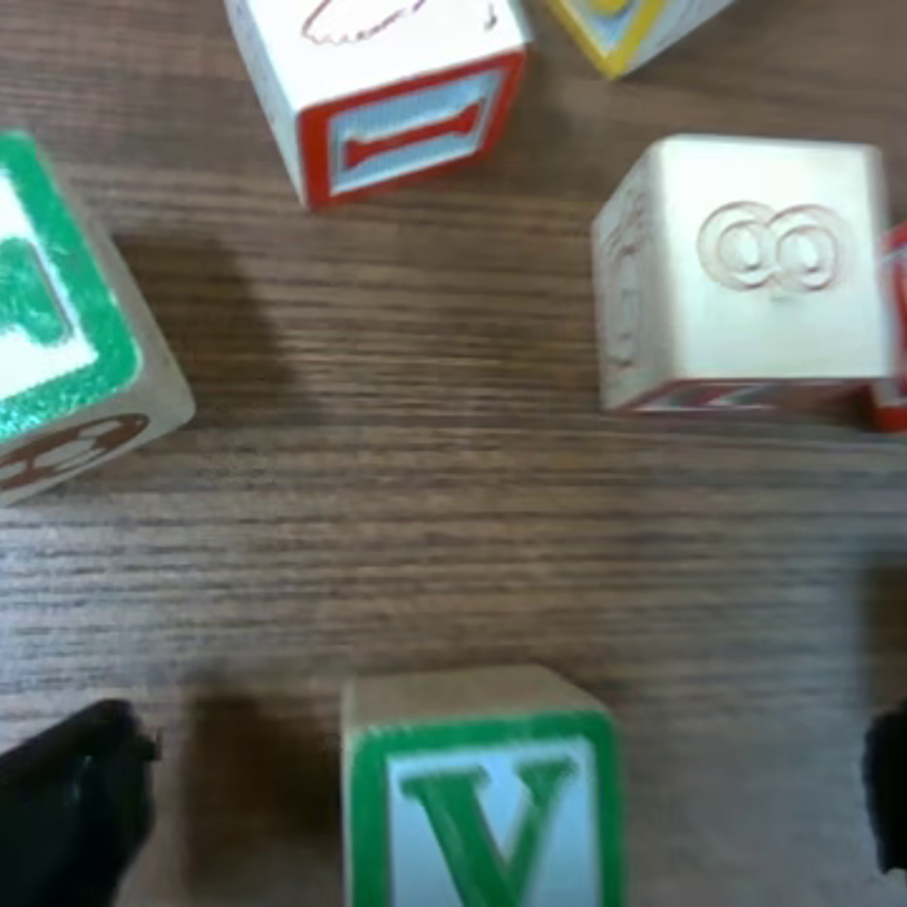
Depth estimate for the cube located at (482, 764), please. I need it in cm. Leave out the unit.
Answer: 8.3
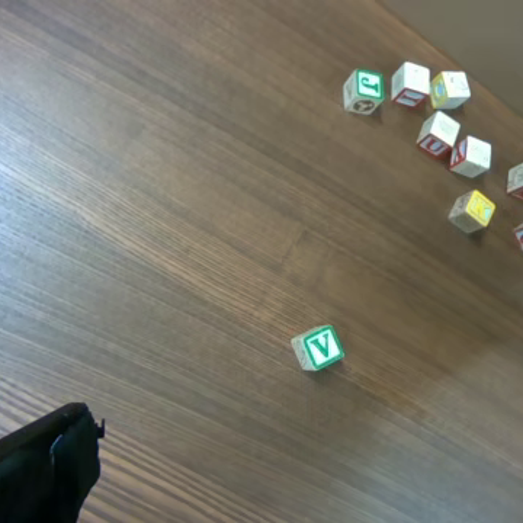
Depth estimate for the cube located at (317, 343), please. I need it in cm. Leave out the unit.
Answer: 39.3
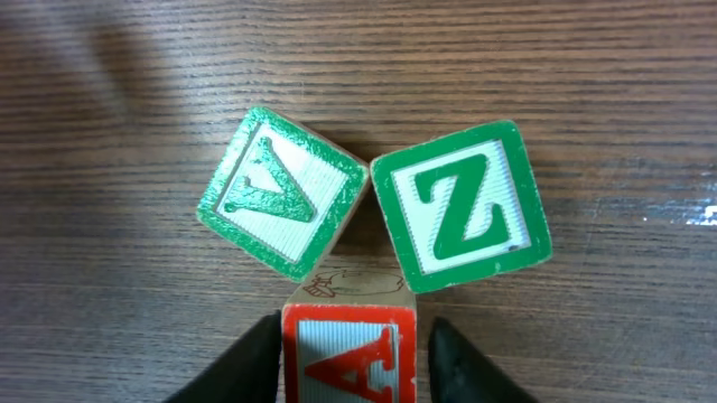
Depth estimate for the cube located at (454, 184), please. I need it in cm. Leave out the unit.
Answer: 7.4
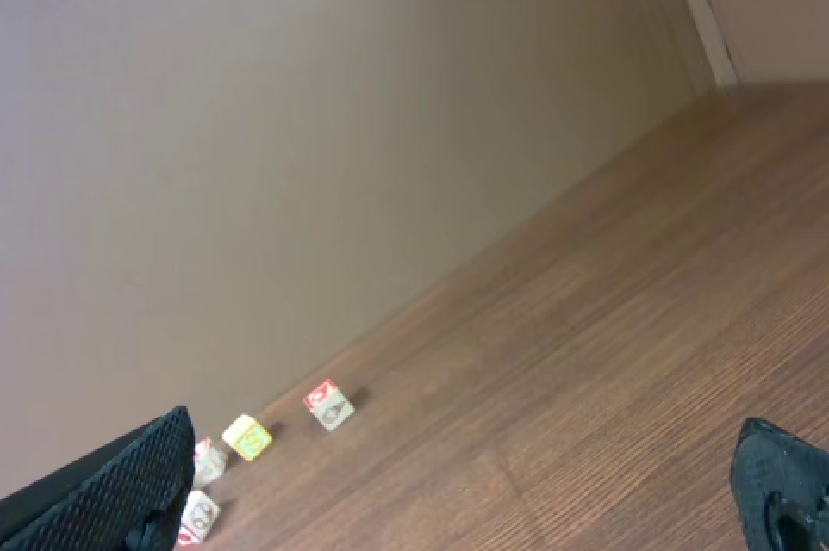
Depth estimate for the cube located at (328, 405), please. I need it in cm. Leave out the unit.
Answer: 49.9
